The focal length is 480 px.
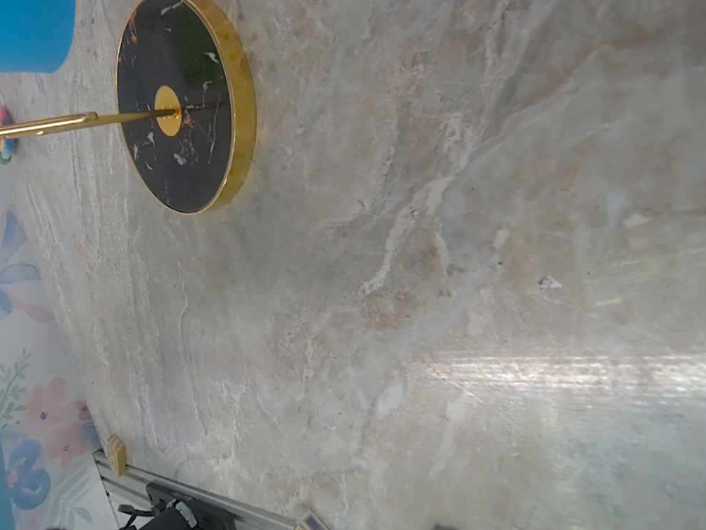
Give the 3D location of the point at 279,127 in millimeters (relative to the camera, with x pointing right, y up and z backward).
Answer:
(-53, 87, -324)

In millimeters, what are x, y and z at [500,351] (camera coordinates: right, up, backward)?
(75, -45, -280)

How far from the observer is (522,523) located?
0.300 m

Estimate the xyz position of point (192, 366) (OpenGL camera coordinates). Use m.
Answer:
(-0.172, -0.101, -0.476)

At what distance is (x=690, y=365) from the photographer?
23.4cm

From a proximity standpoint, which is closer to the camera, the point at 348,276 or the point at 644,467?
the point at 644,467

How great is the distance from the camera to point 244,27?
0.318 metres

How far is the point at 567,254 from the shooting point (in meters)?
0.248

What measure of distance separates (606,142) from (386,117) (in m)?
0.104

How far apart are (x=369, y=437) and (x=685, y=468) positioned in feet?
0.575

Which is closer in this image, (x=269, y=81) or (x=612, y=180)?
(x=612, y=180)

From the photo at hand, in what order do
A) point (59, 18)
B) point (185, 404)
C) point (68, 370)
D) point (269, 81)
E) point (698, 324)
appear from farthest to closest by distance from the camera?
point (68, 370) > point (185, 404) > point (269, 81) > point (698, 324) > point (59, 18)

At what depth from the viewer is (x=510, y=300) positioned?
26.9 cm

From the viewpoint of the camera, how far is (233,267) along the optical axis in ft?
1.280

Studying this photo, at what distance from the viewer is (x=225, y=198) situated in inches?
14.19

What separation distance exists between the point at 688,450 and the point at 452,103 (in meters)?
0.181

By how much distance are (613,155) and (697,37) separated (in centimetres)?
4.3

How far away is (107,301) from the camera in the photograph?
0.556 m

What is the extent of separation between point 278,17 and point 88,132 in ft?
0.971

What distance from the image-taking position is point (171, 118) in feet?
1.163

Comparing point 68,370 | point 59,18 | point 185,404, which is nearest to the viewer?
point 59,18

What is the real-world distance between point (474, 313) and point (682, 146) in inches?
4.37

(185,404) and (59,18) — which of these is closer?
(59,18)
